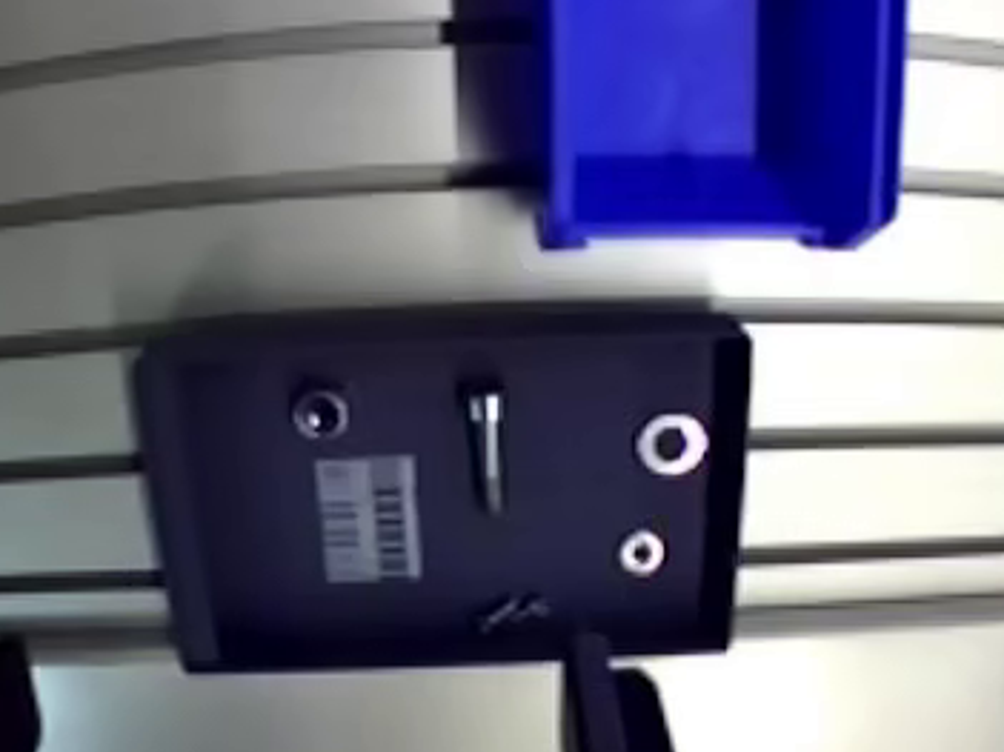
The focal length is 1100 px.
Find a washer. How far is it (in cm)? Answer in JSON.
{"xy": [673, 421], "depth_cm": 39.0}
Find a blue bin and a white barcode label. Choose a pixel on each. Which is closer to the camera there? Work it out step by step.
Blue bin: pixel (727, 64), depth ≈ 34.0 cm
White barcode label: pixel (367, 487), depth ≈ 40.1 cm
Compare the depths: 34.0 < 40.1
Closer to the camera: blue bin
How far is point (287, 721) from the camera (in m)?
0.443
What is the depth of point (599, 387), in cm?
38.6
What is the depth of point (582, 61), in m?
0.340
